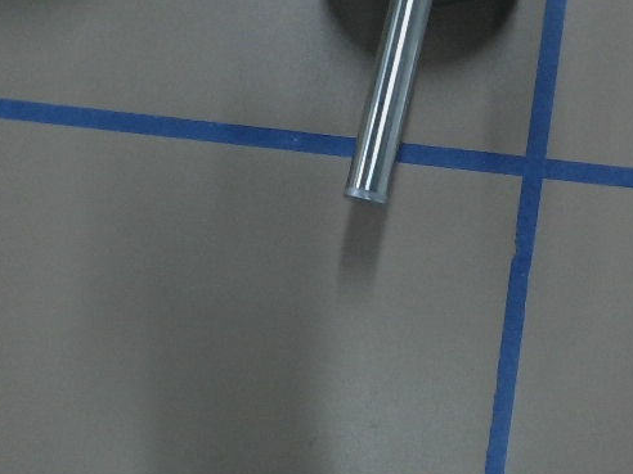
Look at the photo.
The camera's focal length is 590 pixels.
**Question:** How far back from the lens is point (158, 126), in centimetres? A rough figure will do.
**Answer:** 30 cm

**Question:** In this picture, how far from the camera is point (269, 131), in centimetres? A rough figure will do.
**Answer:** 29 cm

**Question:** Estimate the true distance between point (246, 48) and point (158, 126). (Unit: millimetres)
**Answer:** 58 mm

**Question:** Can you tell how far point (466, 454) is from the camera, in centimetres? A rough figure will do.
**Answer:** 29 cm

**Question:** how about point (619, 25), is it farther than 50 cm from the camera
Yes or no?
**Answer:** No

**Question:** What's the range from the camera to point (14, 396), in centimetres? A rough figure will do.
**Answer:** 31 cm

